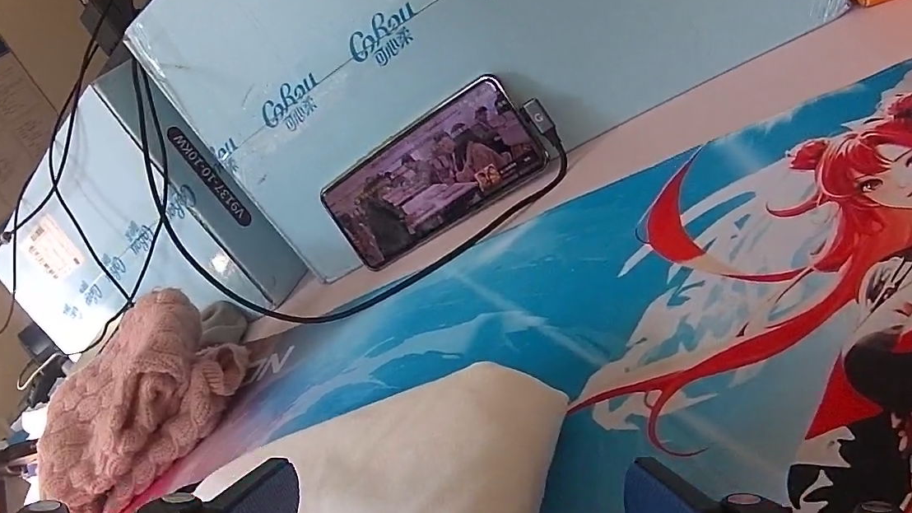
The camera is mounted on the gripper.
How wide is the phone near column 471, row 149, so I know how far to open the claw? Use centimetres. ~7.4 cm
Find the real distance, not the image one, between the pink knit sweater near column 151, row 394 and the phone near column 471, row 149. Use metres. ~0.271 m
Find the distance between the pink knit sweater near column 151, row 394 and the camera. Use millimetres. ~371 mm
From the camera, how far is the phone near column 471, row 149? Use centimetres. ~40.5 cm
